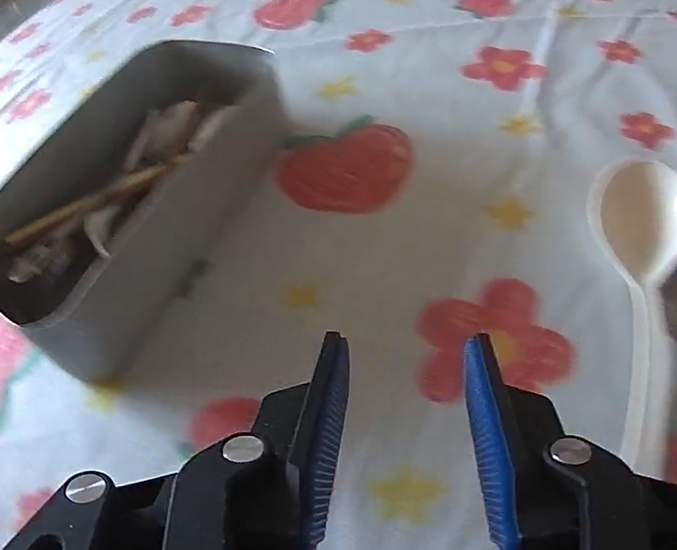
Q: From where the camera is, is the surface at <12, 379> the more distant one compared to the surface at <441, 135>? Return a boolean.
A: false
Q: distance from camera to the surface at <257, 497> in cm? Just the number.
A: 7.7
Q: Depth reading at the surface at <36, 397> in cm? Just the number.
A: 24.0
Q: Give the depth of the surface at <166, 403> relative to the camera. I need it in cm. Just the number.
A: 22.8
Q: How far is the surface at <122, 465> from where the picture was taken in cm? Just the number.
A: 21.3
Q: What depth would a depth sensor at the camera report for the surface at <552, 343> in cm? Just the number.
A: 21.3
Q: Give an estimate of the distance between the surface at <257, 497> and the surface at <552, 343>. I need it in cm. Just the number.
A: 17.2
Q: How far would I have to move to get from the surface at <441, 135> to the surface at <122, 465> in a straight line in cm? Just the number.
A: 24.8
